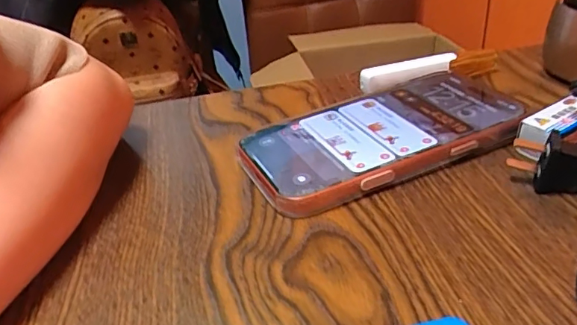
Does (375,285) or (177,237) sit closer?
(375,285)

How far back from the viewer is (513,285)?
20.8 centimetres

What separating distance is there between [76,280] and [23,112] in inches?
3.23

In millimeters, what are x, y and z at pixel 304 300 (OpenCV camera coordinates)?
(7, 57, 210)

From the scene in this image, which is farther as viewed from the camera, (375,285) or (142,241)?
(142,241)

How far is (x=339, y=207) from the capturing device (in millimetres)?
257

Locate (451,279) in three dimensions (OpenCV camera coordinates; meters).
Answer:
(0.068, 0.049, 0.213)

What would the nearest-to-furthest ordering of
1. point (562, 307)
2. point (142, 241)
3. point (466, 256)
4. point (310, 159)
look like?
point (562, 307)
point (466, 256)
point (142, 241)
point (310, 159)

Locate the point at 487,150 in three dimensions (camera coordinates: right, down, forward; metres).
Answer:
(0.113, -0.007, 0.290)

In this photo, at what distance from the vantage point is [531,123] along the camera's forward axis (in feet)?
0.917

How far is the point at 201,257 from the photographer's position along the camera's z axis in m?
0.235

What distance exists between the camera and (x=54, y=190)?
0.231 m

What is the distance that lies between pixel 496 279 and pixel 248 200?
0.412 feet

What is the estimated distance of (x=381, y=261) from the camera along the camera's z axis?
0.742 feet

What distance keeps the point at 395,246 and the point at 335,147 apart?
0.073 meters

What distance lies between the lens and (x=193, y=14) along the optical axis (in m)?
1.067

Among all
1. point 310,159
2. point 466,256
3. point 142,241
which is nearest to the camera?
point 466,256

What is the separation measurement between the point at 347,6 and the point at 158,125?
90.2 centimetres

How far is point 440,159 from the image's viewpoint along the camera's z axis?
278 mm

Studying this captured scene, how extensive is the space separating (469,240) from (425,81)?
14.5 cm

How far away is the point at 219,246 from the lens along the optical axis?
0.241 m

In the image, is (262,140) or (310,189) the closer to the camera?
(310,189)

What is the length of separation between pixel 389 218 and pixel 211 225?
88 millimetres
